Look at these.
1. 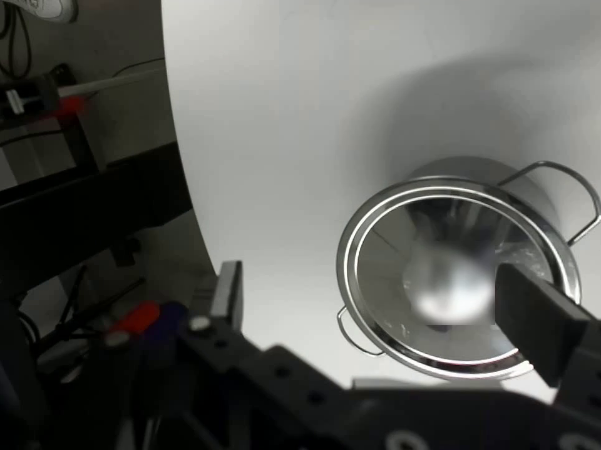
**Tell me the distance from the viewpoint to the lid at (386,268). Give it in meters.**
About 0.210 metres.

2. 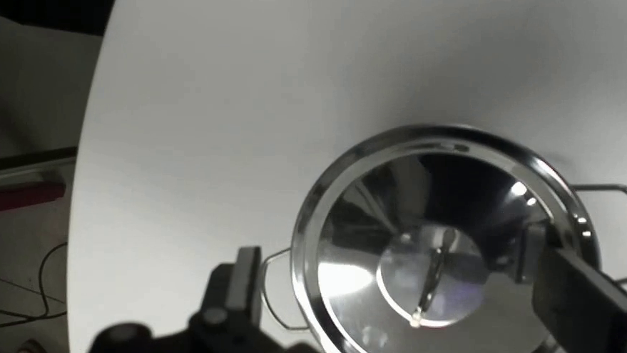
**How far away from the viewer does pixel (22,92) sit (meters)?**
Depth: 1.240 metres.

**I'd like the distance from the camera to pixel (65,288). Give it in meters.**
I'd estimate 1.248 metres.

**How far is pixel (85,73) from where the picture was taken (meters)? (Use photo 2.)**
It's 1.180 metres away.

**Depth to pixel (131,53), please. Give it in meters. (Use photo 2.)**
Close to 0.273 metres.

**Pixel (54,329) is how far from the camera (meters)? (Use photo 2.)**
It's 1.273 metres away.

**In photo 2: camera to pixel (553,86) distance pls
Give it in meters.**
Depth: 0.224 metres.

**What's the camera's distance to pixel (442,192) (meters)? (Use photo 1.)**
I'd say 0.185 metres.

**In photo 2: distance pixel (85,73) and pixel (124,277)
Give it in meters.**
About 1.018 metres, straight-line.

